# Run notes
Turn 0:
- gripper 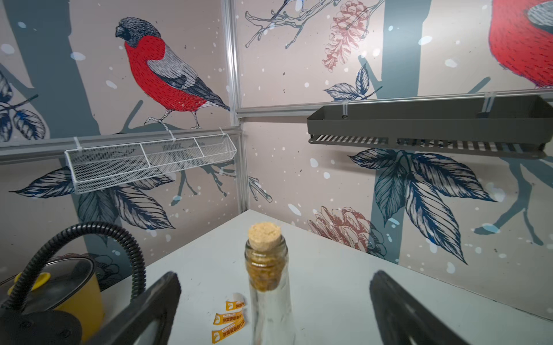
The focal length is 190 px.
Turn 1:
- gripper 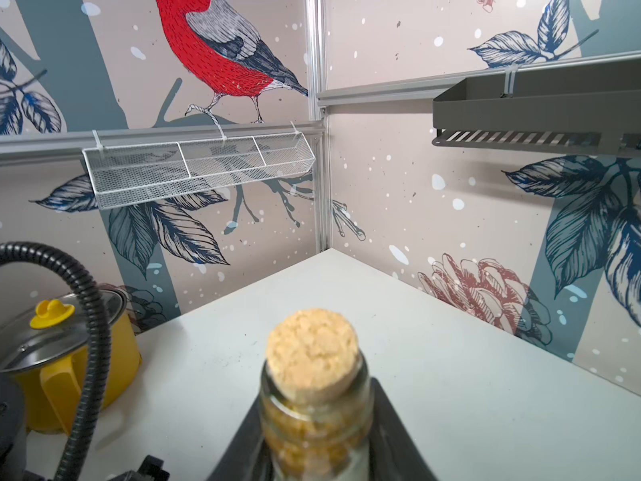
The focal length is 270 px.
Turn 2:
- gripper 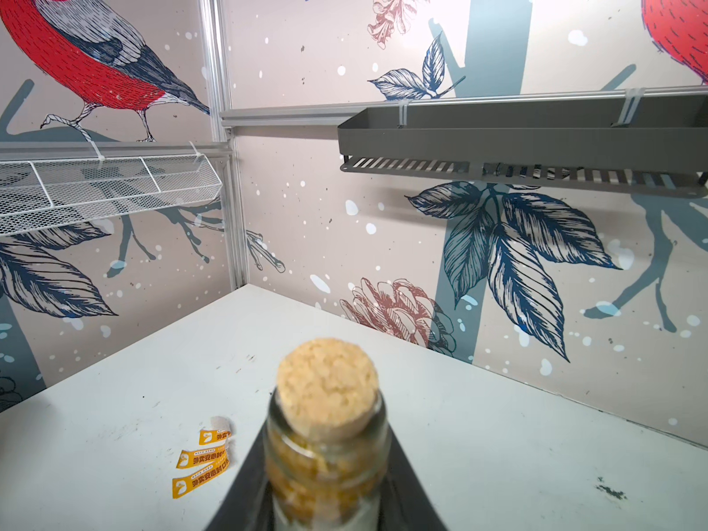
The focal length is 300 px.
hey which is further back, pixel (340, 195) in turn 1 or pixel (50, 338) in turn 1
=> pixel (340, 195) in turn 1
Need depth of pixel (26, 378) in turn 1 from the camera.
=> 33.9 cm
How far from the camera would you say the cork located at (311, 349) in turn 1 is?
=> 7.0 cm
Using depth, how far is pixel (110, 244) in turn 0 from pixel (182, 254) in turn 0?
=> 19.6 cm
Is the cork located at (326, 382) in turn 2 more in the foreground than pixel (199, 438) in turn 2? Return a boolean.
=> true
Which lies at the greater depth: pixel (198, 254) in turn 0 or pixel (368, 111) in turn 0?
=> pixel (198, 254) in turn 0
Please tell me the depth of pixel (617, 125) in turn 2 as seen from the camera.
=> 39.1 cm
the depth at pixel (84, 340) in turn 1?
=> 37.0 cm
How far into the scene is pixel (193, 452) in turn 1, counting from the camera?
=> 35.6 cm
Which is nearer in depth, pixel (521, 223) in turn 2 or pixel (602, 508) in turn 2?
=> pixel (602, 508) in turn 2
